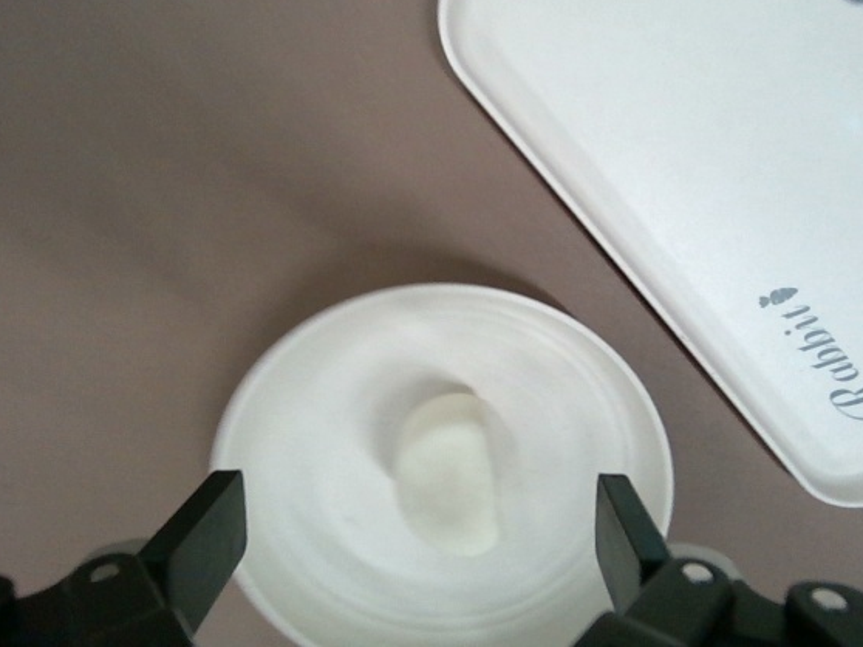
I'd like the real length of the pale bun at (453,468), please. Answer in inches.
2.5 inches
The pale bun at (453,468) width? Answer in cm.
3.8 centimeters
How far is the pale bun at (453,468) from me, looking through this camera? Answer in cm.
22.6 centimeters
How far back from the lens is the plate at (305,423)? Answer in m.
0.258 meters
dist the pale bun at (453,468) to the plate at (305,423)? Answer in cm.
7.3 centimeters
